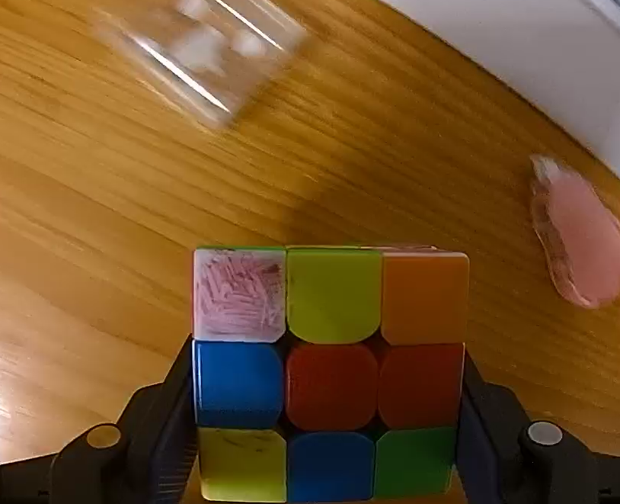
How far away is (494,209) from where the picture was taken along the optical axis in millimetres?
196

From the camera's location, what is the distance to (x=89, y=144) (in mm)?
157

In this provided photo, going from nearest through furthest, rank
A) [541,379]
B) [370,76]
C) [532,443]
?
[532,443]
[370,76]
[541,379]

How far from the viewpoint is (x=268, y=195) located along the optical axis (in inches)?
6.81

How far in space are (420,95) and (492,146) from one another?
1.61 inches

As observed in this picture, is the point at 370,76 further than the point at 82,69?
Yes

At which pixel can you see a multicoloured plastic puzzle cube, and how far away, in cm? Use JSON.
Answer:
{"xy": [330, 374], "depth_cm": 8.7}

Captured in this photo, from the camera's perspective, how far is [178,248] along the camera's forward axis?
0.543ft

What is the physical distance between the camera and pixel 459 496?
0.638 ft

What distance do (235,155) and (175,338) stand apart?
0.071 meters

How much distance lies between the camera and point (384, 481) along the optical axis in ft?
0.290

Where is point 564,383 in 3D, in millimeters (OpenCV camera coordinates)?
(129, 69, 208)

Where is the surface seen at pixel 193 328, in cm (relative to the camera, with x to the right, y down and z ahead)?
(-2.2, 1.4, 8.4)

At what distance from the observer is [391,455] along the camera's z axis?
0.088 meters

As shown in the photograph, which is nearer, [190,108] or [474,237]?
[190,108]

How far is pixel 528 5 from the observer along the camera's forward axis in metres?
0.144

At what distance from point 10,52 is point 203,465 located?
0.168 m

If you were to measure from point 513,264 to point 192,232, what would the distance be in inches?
5.49
